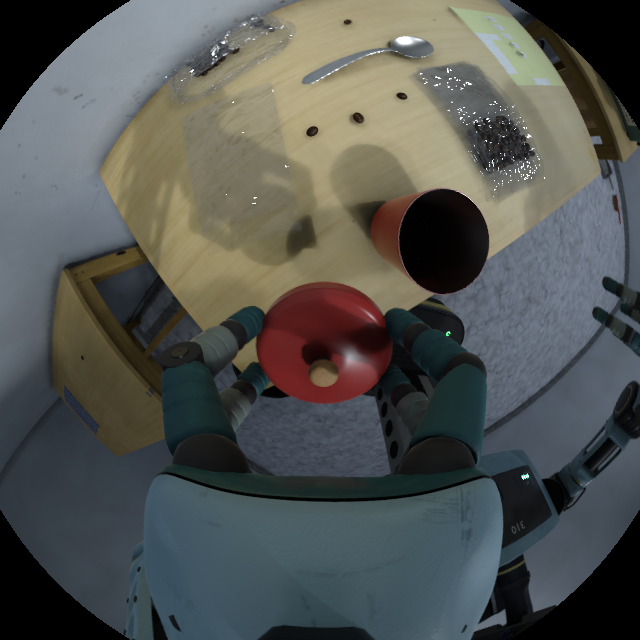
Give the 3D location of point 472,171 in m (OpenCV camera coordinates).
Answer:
(0.172, -0.168, 0.172)

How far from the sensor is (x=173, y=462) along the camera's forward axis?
3.4cm

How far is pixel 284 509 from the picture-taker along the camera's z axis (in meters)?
0.024

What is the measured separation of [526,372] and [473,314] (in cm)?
90.6

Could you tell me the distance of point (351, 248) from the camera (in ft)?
0.726

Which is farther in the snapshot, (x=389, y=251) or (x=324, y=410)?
(x=324, y=410)

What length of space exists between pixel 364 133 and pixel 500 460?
56.3 cm

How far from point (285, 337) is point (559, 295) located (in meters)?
1.847

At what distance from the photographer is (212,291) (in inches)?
9.65

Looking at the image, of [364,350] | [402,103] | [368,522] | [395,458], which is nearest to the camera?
[368,522]

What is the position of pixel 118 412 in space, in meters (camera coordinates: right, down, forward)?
(-0.543, 0.249, 0.393)

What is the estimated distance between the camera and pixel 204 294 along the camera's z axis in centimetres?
24.7

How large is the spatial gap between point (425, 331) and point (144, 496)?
1615mm

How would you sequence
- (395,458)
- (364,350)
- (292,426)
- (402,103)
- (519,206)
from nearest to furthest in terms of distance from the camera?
(364,350) → (402,103) → (519,206) → (395,458) → (292,426)

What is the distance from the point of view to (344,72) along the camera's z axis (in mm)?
132

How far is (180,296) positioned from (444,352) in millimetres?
288

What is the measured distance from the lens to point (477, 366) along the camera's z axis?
6.4 cm

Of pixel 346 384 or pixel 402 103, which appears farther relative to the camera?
pixel 402 103

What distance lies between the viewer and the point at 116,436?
18.58 inches

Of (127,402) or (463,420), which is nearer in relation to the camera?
(463,420)

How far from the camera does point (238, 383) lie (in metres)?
0.113

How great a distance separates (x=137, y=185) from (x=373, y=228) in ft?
0.982

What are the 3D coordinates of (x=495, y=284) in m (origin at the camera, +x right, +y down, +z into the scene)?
(0.919, -0.186, 0.912)
